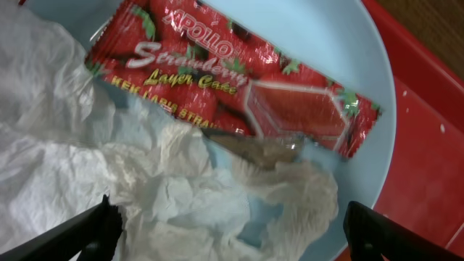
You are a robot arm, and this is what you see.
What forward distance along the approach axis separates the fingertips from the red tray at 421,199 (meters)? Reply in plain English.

The red tray at 421,199 is 0.053 m ahead.

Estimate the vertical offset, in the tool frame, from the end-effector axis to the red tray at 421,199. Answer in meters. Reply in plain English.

Shift 0.041 m down.

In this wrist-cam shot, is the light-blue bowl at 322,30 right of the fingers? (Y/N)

Y

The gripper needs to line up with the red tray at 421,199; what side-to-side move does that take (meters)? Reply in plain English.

It's 0.132 m right.

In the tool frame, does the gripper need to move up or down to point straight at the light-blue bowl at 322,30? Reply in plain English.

It's up.

